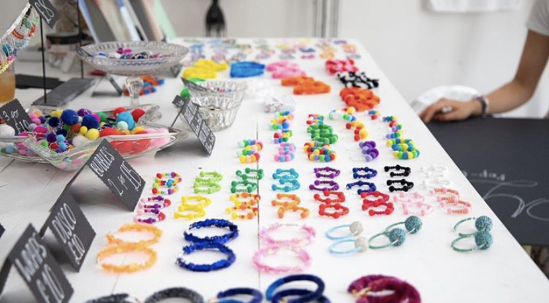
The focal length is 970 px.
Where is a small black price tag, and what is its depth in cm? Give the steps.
Position in the image: (70, 229)
Opposite edges: (61, 194), (79, 270)
Span in the image = √((79 - 61)² + (270 - 194)²) = 78 px
Physical span ≈ 9.0 cm
Distance = focal length · physical span / span in the image = 970 · 9.0 / 78 = 111.9 cm
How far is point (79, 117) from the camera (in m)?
1.45
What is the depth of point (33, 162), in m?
1.40
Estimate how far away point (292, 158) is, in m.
1.46
